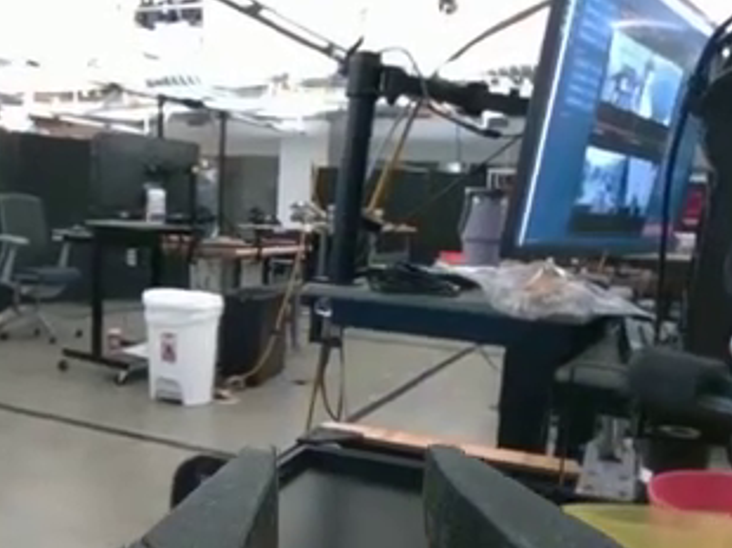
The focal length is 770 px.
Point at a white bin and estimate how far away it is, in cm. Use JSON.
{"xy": [185, 312], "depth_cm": 403.7}
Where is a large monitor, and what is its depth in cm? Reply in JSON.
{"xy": [624, 31], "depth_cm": 102.8}
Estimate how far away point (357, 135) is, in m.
1.283
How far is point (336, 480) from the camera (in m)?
0.784
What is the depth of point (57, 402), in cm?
406.0
